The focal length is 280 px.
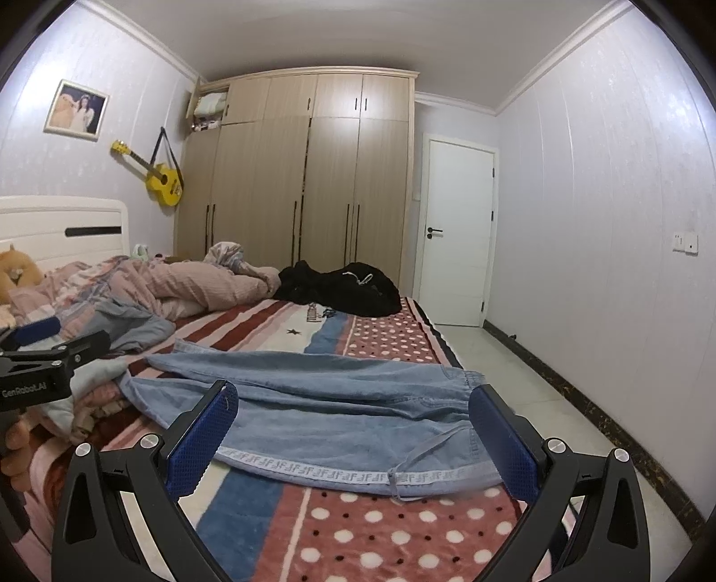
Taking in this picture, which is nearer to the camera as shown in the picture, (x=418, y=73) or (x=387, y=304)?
(x=387, y=304)

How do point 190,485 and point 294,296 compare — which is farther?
point 294,296

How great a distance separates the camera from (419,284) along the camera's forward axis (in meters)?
2.892

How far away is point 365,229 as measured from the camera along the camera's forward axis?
2219 millimetres

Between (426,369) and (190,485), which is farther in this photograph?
(426,369)

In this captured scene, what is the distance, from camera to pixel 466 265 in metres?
2.854

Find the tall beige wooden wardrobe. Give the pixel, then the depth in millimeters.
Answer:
[309,170], 2118 millimeters

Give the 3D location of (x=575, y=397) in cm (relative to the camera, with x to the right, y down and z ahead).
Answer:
(142.0, 66.2, 127.8)

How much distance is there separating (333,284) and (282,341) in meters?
0.450

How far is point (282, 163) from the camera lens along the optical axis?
210.0cm

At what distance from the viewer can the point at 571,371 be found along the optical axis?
1.403 metres

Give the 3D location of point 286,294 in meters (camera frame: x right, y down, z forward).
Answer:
(-0.349, 0.016, 1.325)

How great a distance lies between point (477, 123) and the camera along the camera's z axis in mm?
2536

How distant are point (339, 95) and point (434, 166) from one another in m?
1.231

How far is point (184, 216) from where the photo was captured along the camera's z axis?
2.175 m

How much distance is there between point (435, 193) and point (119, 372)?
2910 millimetres

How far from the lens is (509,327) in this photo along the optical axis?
7.803ft

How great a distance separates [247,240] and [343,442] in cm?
215.2
